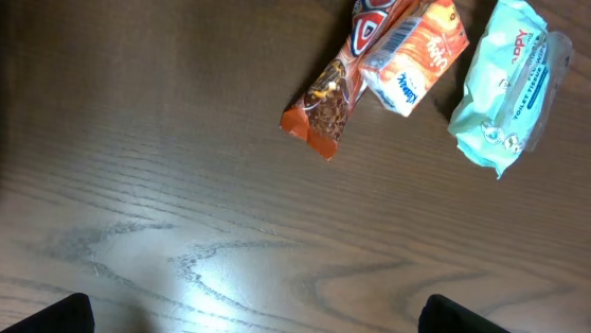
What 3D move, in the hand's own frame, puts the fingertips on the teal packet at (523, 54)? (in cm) right: 20.0 cm, up: 5.2 cm, forward: 20.1 cm
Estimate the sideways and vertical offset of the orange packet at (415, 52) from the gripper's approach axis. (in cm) right: 11.0 cm, up: 5.5 cm
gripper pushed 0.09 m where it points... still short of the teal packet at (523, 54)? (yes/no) yes
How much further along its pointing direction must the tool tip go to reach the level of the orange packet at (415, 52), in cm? 18.1 cm
